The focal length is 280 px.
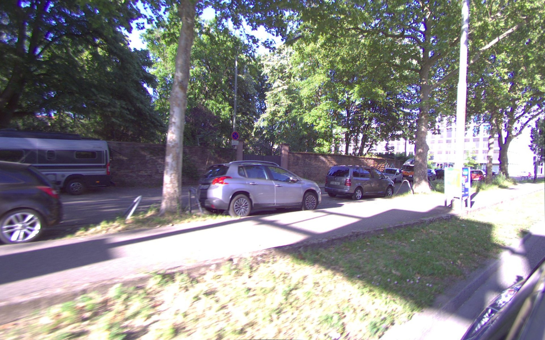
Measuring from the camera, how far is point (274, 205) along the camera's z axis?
8.03 m

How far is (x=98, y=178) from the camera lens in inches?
529

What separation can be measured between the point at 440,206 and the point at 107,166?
14.1 meters

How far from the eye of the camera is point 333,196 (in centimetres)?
1409

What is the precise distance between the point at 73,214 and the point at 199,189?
11.9ft

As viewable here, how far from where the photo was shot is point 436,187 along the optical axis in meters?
16.5

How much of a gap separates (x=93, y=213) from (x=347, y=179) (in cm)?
1009

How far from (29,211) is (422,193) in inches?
554

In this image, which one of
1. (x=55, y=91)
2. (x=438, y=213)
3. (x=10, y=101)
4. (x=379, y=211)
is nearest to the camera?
(x=438, y=213)

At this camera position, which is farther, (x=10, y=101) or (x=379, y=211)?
(x=10, y=101)

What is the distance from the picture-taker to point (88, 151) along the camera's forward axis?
43.4 ft

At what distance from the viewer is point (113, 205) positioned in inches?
366

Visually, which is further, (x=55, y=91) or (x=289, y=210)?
(x=55, y=91)

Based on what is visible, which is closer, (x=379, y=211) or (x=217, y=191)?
(x=217, y=191)

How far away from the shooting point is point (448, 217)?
6.98 m

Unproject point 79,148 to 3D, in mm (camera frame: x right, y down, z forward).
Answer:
(-8707, -834, 12946)

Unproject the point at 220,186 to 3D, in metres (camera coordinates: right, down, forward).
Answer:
(-1.21, 0.48, 7.13)

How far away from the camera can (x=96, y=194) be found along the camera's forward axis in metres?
13.3

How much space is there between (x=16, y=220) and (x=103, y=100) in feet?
44.6

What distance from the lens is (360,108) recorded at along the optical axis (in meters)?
31.8

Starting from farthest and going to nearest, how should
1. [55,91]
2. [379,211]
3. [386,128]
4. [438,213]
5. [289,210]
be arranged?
[386,128] → [55,91] → [289,210] → [379,211] → [438,213]

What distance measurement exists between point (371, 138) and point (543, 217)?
30102 mm

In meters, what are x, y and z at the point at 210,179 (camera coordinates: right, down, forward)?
(-1.53, 0.32, 7.42)
